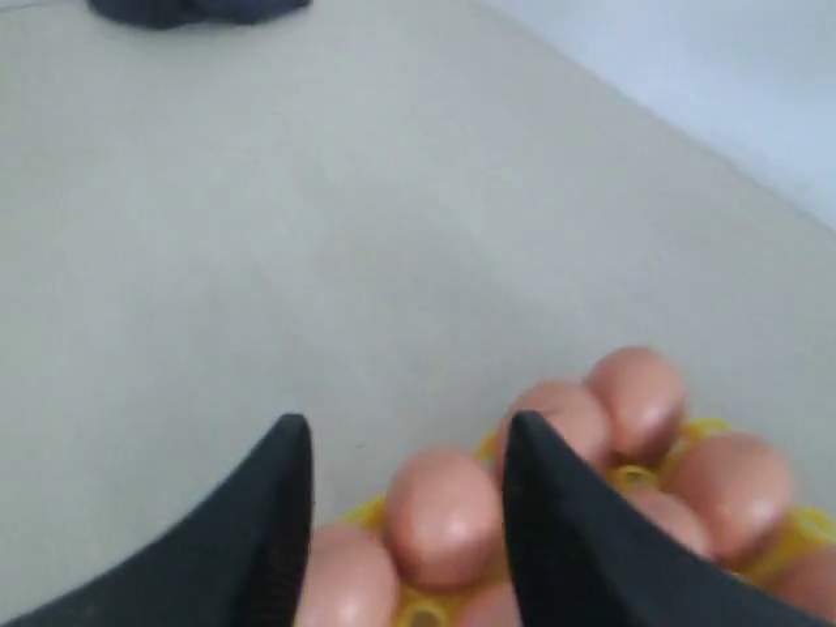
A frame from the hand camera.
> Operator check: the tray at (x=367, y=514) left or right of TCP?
left
